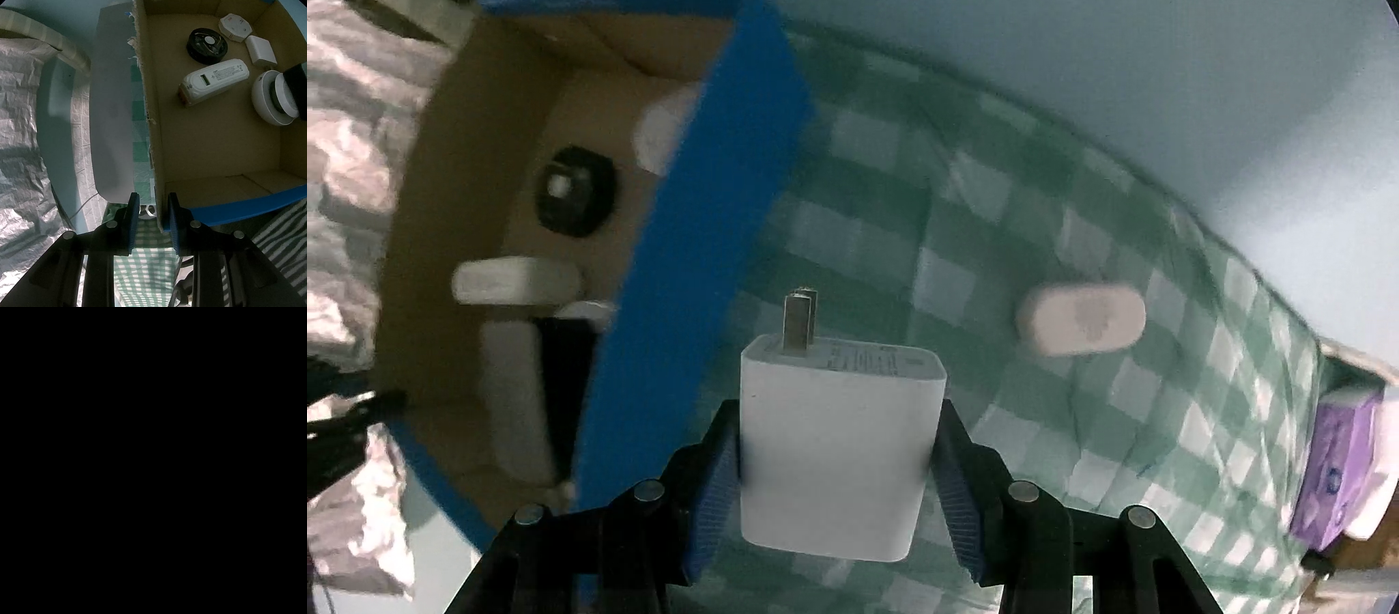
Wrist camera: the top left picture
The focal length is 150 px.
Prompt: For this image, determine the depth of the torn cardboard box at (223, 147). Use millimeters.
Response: 192 mm

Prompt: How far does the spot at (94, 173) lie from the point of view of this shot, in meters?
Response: 0.217 m

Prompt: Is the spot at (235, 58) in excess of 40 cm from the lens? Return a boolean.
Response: False

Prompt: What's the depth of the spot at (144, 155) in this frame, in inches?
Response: 8.0 in

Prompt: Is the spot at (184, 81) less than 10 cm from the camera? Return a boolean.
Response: False

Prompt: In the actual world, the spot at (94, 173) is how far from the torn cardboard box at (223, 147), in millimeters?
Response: 203 mm

